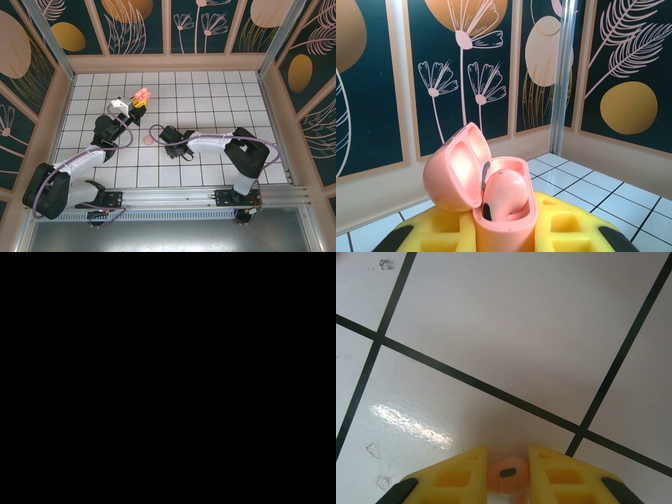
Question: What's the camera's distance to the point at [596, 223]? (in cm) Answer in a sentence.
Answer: Looking through the camera, the point at [596, 223] is about 6.5 cm away.

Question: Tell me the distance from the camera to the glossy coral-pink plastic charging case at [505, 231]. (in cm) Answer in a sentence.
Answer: The estimated depth of the glossy coral-pink plastic charging case at [505, 231] from the camera is 6.0 cm.

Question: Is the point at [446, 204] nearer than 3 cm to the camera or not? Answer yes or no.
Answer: No

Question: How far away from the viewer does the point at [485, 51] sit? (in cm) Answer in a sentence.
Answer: From the viewpoint of this photo, the point at [485, 51] is 59.9 cm away.

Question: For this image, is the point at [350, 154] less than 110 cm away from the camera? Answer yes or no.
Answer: Yes

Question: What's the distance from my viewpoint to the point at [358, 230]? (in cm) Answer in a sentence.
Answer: The estimated depth of the point at [358, 230] from the camera is 44.0 cm.

